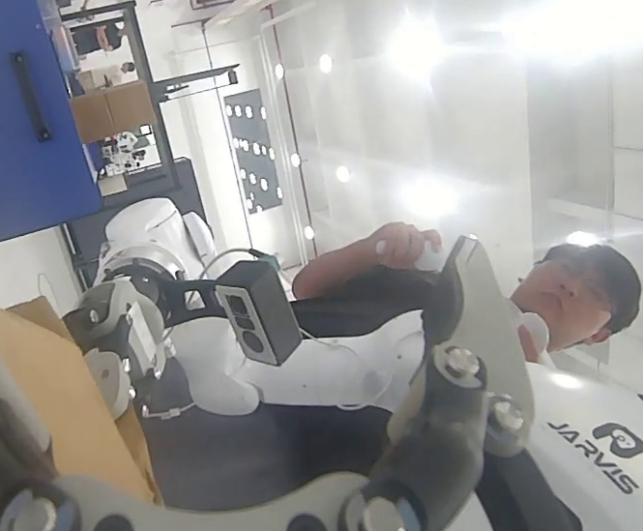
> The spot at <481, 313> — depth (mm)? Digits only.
105
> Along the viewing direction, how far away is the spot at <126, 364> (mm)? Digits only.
279
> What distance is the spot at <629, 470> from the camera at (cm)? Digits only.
39
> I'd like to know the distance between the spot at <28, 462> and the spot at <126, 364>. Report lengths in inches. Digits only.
9
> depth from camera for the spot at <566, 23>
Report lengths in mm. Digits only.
5073
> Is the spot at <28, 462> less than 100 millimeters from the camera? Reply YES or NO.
YES
